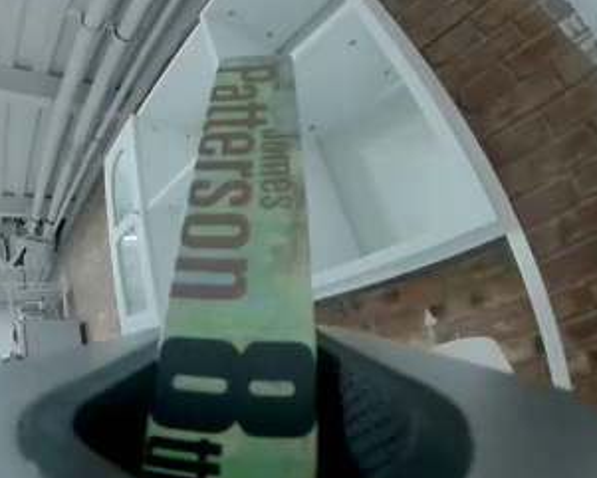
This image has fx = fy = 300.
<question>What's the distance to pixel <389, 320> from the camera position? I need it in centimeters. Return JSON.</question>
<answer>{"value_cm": 66.7}</answer>
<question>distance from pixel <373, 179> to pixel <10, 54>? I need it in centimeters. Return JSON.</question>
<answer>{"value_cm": 210.7}</answer>
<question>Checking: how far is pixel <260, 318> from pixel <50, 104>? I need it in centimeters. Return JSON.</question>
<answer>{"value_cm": 214.2}</answer>
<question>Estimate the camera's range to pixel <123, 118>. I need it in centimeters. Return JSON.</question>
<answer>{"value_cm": 154.3}</answer>
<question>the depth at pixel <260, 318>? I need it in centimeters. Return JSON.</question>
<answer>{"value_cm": 8.9}</answer>
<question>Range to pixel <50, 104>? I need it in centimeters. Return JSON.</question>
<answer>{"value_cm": 134.0}</answer>
